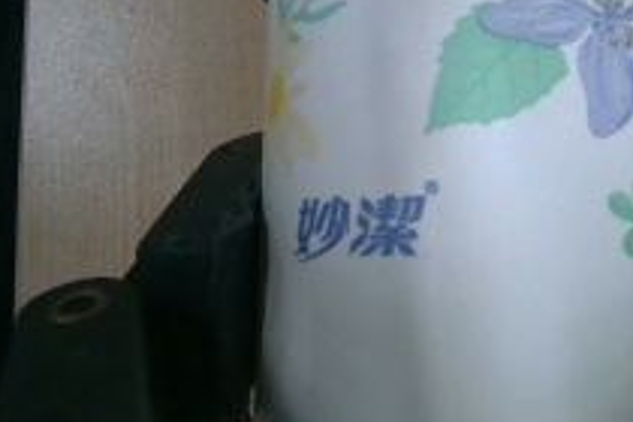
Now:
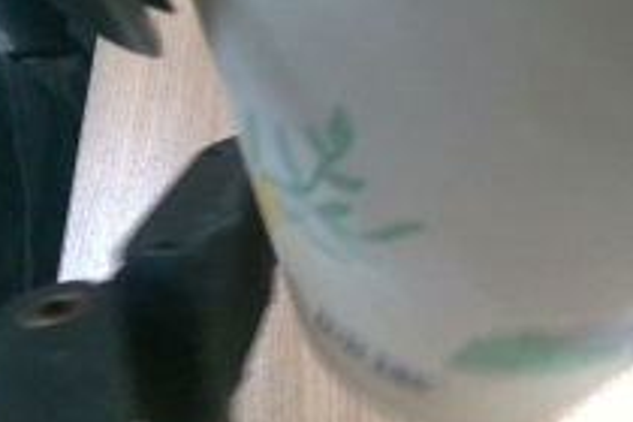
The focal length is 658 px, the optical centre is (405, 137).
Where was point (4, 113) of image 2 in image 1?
out of view
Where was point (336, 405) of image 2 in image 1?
hidden
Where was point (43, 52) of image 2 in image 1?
out of view
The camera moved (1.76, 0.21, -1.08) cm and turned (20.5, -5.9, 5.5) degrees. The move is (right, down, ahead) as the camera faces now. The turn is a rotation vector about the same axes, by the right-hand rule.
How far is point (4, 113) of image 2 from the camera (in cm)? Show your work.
Same point in image 1: out of view, so can't triangulate
Estimated depth ≈ 27.5 cm
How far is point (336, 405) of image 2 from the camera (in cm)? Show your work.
Same point in image 1: hidden, so can't triangulate
Estimated depth ≈ 14.5 cm
